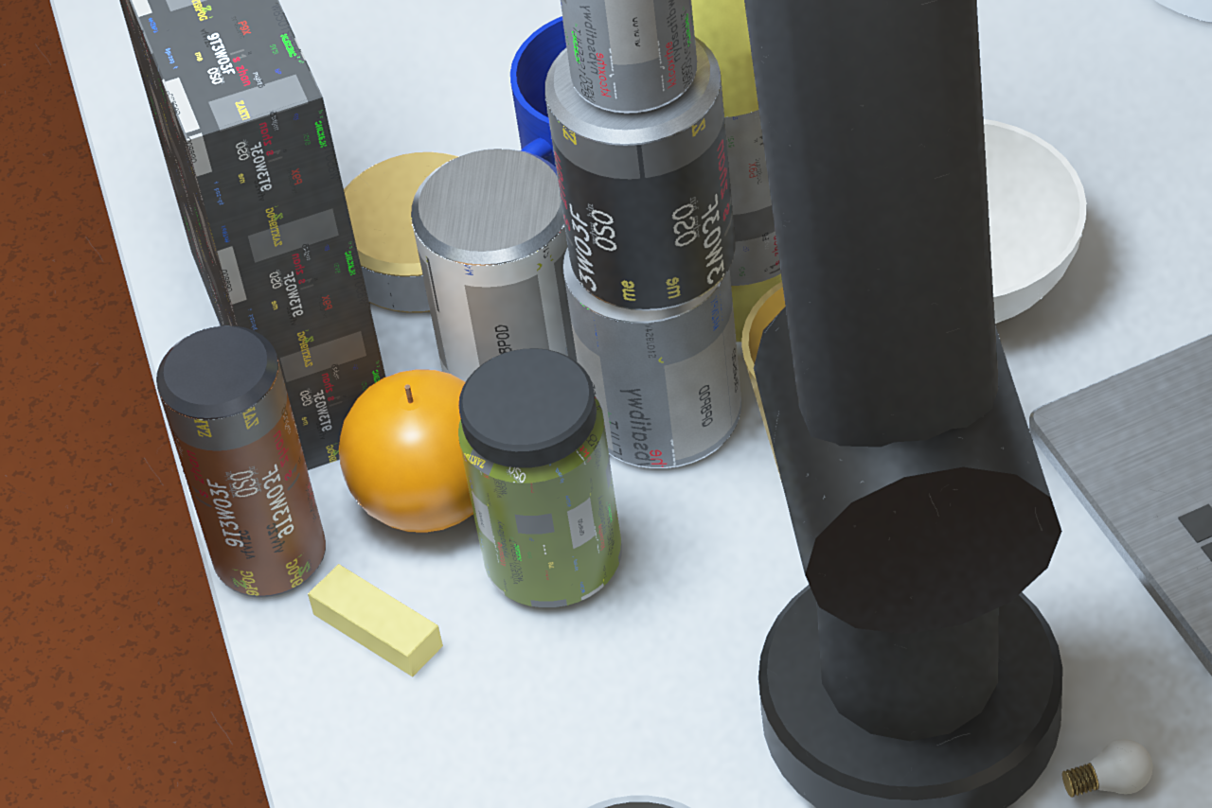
How far does the can at x=645, y=191 lie from the point of view of this shot?
1.26 meters
Find the depth of the box at x=261, y=196.
1.29 meters
camera to the block at x=375, y=620 distance pls
1.34 meters
Give the depth of point x=397, y=636 relative to the camera.
1.33 meters
